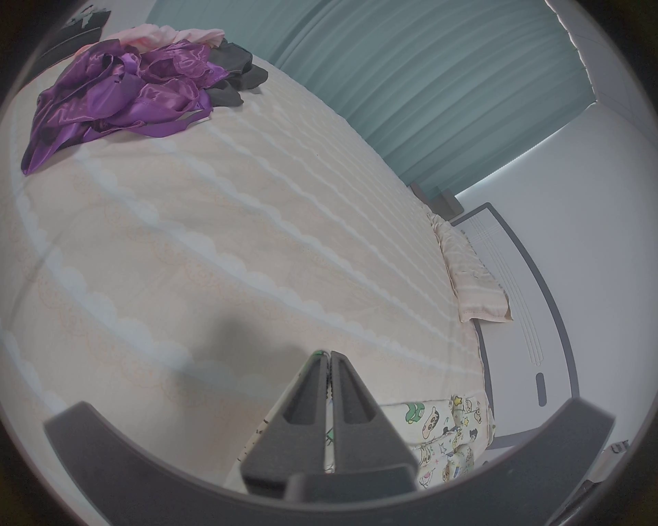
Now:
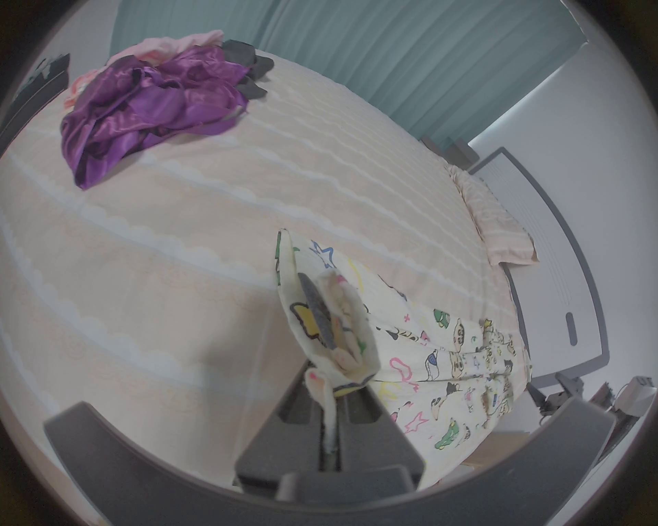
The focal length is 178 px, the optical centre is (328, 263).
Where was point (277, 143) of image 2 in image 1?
[221, 157]
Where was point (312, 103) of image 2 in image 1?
[295, 124]
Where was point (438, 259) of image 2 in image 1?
[396, 322]
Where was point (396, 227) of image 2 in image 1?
[346, 280]
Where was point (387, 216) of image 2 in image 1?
[336, 264]
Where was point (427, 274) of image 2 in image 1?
[376, 342]
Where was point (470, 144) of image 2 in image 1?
[457, 196]
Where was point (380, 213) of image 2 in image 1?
[328, 259]
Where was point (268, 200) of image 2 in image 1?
[170, 224]
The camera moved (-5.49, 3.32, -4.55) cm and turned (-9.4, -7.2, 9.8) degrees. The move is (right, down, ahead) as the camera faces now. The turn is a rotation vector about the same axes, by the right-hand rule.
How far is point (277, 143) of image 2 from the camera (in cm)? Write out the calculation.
Match in image 1: (221, 157)
Lens distortion: too large to triangulate
Depth ≈ 20.9 cm
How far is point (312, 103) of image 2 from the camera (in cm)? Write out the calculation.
Match in image 1: (295, 124)
Lens distortion: too large to triangulate
Depth ≈ 34.9 cm
